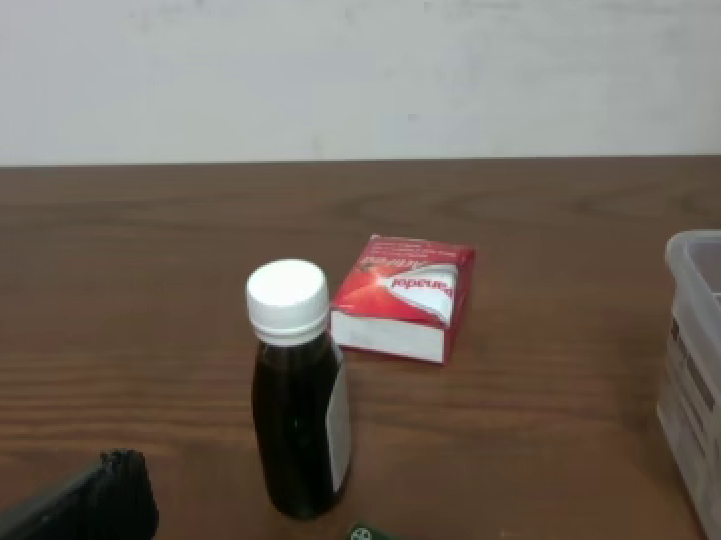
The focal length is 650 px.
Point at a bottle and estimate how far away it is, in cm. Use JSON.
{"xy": [301, 381], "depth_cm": 24.9}
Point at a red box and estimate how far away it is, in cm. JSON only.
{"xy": [397, 301], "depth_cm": 36.6}
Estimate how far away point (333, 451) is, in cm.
27.6
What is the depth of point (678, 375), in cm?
29.5
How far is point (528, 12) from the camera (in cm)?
55.4
